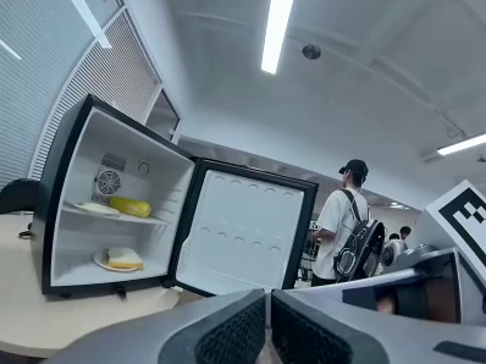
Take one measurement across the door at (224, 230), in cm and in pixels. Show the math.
True size: about 40.5 cm
Opposite edges: (180, 220), (301, 248)
Size in pixels = sqrt((301 - 180)^2 + (248 - 220)^2) = 124 px
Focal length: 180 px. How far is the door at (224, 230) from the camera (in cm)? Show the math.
Depth = focal length * true size / size in pixels = 180 * 40.5 / 124 = 58.8 cm
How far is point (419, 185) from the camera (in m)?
3.559
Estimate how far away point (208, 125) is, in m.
3.072
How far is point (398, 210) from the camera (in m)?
4.144
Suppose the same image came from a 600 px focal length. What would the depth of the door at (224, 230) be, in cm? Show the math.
Depth = focal length * true size / size in pixels = 600 * 40.5 / 124 = 196.0 cm
